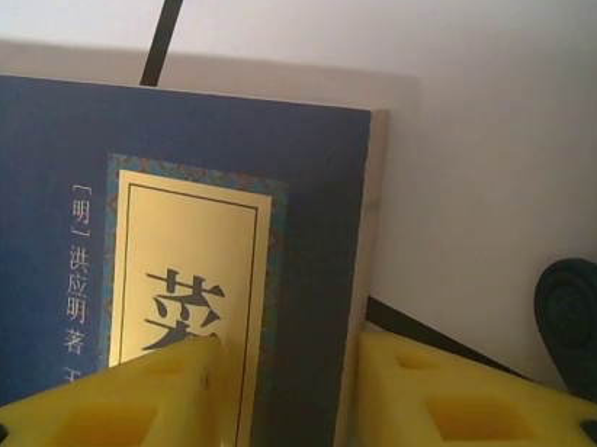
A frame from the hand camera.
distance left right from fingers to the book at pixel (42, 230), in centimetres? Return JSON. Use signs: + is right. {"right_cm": -4.6}
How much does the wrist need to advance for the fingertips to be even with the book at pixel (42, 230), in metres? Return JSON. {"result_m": 0.022}
